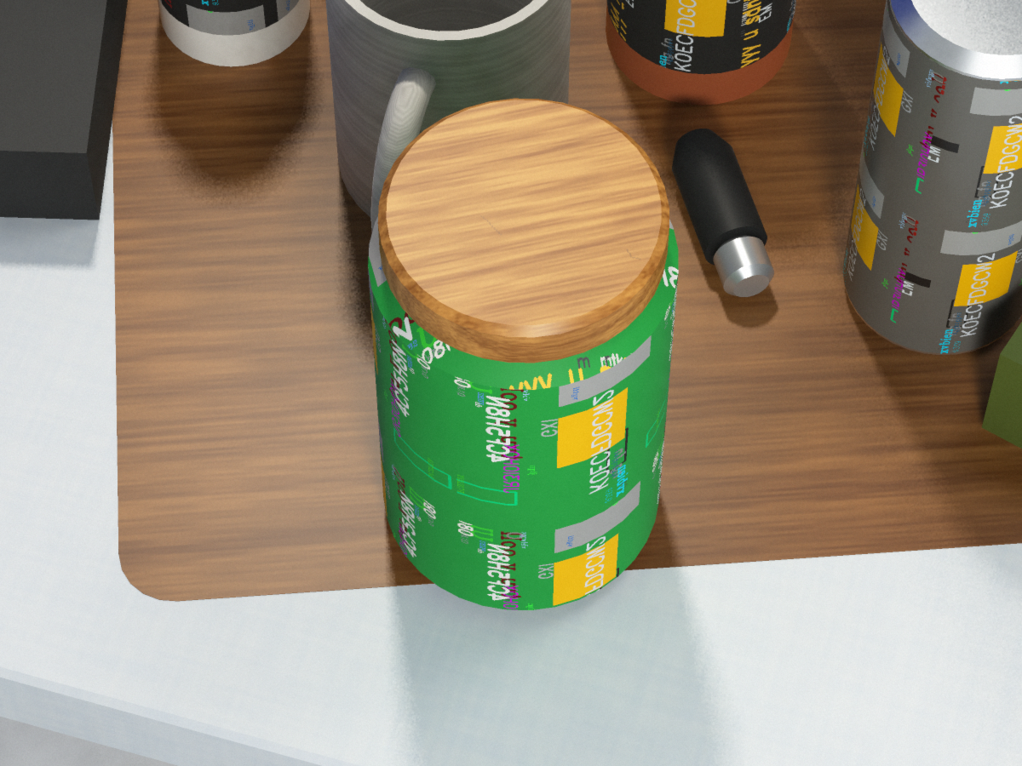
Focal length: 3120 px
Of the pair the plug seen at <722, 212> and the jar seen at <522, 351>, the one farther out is the plug.
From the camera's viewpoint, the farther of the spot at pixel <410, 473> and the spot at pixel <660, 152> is the spot at pixel <660, 152>.
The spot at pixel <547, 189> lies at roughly 29 inches from the camera.
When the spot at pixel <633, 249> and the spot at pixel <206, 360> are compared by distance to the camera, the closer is the spot at pixel <633, 249>.
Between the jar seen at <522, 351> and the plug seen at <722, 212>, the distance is 7 inches.
